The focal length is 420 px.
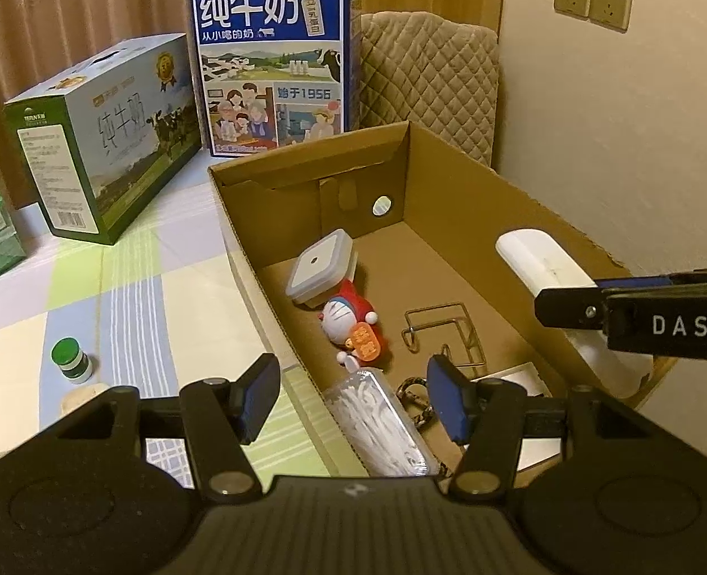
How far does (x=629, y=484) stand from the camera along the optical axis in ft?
0.174

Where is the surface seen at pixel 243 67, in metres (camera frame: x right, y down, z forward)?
(-0.155, -0.303, 0.515)

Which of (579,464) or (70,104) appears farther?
(70,104)

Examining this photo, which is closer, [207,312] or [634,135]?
[207,312]

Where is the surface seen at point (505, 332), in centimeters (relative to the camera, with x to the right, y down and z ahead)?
(14.1, 4.4, 37.5)

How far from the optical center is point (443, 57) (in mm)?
683

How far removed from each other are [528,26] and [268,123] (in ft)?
1.944

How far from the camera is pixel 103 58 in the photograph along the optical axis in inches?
16.81

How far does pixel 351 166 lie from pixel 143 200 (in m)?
0.308

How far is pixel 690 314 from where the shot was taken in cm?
9.6

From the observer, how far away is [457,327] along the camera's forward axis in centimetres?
38.1

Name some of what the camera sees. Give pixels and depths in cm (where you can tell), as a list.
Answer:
- wire rack (438, 319)
- small green-capped bottle (71, 359): 30.8 cm
- square lidded container (320, 268): 37.1 cm
- cardboard box (310, 155): 37.7 cm

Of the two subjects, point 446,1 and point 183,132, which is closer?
point 183,132

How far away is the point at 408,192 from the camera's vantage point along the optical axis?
465 mm

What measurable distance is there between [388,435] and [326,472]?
6.1 cm

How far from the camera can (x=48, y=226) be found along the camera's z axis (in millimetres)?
467

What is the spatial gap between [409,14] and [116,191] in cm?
55.9

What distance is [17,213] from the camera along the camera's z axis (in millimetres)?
515
